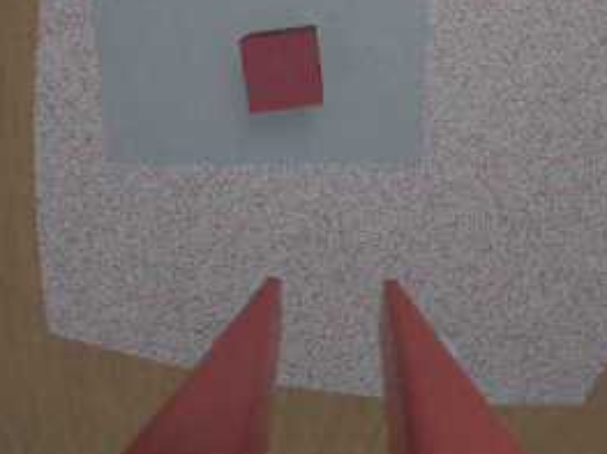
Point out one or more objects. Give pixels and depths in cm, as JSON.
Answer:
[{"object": "block", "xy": [282, 67], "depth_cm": 39.3}]

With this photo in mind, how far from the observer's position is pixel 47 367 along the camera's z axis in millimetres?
1852

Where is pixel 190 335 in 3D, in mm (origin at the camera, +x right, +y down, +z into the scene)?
(-140, 137, 609)

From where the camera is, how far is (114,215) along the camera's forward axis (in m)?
0.54

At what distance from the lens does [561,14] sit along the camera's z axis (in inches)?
16.36

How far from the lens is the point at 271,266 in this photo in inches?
21.89

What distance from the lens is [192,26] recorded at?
0.44 metres

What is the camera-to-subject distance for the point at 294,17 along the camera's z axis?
0.43m

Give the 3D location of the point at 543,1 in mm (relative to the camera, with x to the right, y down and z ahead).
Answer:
(233, -213, 411)

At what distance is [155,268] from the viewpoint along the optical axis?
22.25 inches

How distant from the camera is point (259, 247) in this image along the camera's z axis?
0.55 m
